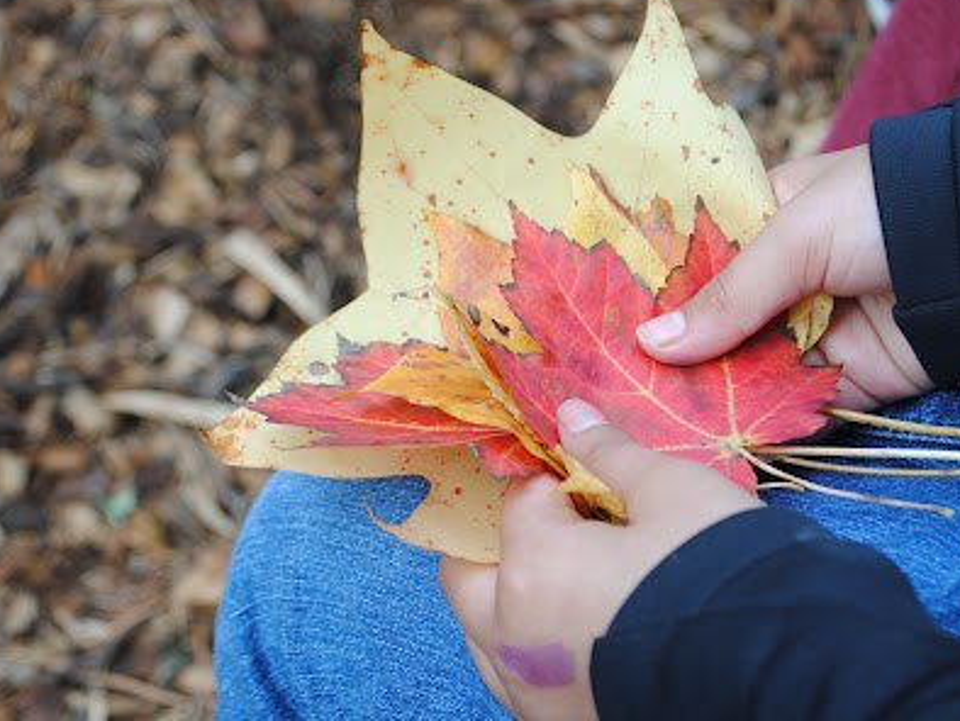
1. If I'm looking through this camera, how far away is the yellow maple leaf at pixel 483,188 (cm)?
33.6 cm from the camera.
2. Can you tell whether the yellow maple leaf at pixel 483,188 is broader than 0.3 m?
no
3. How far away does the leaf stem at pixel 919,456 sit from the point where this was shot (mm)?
315 mm or so.
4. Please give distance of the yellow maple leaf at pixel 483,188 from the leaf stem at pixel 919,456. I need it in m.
The distance is about 0.123 m.
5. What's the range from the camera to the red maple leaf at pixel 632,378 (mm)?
316 mm.
